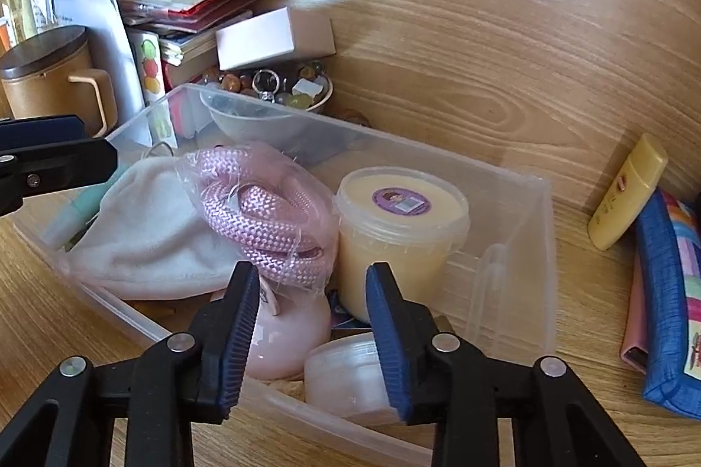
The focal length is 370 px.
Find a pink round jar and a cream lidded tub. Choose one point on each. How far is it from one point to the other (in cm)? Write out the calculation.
Pink round jar: pixel (286, 341), depth: about 15.4 cm
Cream lidded tub: pixel (401, 229), depth: about 15.6 cm
Difference in the image plane: about 7.2 cm
Depth difference = 15.6 - 15.4 = 0.2 cm
Total distance = sqrt(difference in the image plane^2 + depth difference^2) = sqrt(7.2^2 + 0.2^2) = 7.2 cm
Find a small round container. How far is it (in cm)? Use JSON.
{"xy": [345, 374], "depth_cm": 12.4}
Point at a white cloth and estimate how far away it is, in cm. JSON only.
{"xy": [156, 235], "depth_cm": 14.7}
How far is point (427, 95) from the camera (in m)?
0.298
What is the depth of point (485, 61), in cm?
25.8
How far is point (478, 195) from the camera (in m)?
0.205
